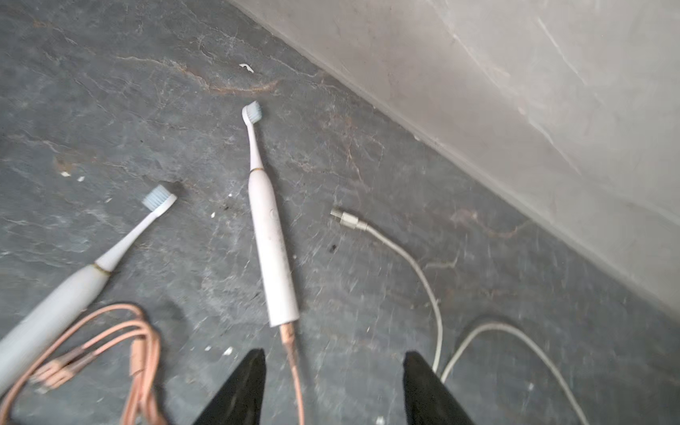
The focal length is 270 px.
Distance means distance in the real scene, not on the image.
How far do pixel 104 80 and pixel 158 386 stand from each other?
28.3cm

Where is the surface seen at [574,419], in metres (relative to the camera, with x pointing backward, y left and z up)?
(-0.250, -0.217, -0.177)

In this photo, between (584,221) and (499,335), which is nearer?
(499,335)

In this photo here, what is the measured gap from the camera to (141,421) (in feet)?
0.63

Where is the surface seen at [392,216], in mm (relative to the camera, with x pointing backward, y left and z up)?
(-283, -55, -4)

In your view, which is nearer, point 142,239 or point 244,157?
point 142,239

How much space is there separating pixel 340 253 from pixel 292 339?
8.2cm

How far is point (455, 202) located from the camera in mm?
302

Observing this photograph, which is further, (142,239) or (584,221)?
(584,221)

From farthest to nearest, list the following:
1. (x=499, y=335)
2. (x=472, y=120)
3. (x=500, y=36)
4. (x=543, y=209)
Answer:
(x=543, y=209), (x=472, y=120), (x=499, y=335), (x=500, y=36)

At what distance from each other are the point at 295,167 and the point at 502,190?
0.797 feet

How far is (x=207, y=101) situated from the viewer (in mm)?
288

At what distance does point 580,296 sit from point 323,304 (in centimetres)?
28.1

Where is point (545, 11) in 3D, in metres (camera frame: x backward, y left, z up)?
(-0.197, -0.152, 0.138)

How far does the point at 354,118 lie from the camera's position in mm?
315

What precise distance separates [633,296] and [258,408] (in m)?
0.43

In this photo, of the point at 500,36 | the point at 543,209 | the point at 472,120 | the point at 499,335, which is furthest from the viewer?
the point at 543,209

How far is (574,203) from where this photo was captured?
11.22 inches

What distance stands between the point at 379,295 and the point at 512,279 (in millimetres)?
149

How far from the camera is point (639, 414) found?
26.2 centimetres

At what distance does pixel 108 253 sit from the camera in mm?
210

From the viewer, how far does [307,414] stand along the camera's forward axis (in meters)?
0.21

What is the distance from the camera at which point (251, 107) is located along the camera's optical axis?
0.28 meters
